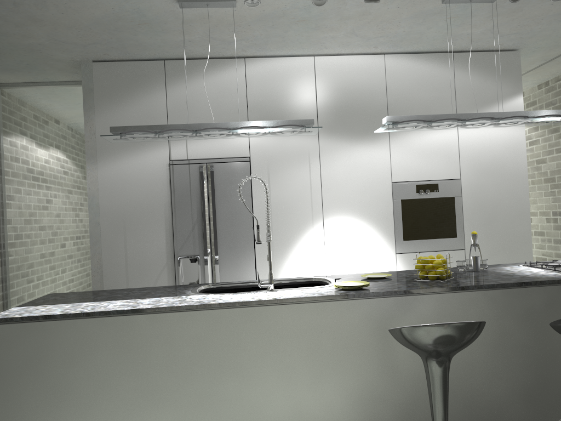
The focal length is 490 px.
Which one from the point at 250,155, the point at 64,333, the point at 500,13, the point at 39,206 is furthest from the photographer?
the point at 39,206

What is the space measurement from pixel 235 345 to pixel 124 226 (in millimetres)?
2266

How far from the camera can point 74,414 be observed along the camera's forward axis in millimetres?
2641

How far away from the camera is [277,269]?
465 cm

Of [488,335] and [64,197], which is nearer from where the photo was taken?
[488,335]

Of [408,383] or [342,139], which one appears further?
[342,139]

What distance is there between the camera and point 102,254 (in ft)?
14.8

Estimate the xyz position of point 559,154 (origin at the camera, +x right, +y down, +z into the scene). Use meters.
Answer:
(3.47, -0.70, 6.05)

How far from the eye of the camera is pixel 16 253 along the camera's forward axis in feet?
16.7

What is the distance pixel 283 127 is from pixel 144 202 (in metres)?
1.76

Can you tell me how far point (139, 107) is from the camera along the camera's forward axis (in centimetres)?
457

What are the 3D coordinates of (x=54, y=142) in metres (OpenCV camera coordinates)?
(-2.38, -0.71, 5.13)

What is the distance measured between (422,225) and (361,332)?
2270 mm

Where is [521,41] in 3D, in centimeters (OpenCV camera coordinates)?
(232, -163, 467)

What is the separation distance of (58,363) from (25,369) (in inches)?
6.9

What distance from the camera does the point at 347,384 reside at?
9.09 feet

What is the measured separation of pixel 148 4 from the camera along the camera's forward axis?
136 inches

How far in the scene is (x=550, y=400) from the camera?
9.42 feet

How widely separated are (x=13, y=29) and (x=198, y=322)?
2.79m

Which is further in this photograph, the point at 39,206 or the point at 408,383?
the point at 39,206

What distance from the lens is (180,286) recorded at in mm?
3506

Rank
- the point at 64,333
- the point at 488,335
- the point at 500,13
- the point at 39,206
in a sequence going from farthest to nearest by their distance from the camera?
the point at 39,206
the point at 500,13
the point at 488,335
the point at 64,333

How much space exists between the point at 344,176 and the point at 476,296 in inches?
83.6
